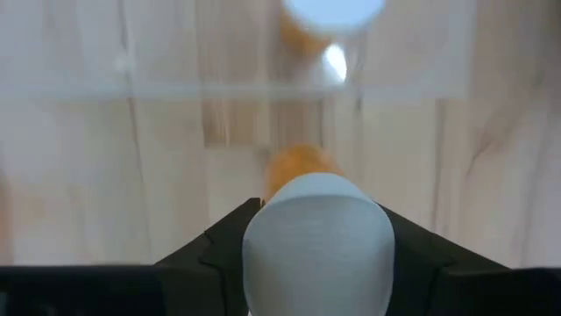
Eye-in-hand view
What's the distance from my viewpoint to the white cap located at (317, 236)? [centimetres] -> approximately 7.4 centimetres
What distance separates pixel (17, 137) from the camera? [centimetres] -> approximately 18.7 centimetres
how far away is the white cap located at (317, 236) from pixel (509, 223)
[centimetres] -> approximately 21.0 centimetres
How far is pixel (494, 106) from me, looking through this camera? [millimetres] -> approximately 191 millimetres
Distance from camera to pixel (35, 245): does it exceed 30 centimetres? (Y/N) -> N
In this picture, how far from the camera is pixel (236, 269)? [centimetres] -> approximately 6.9 centimetres
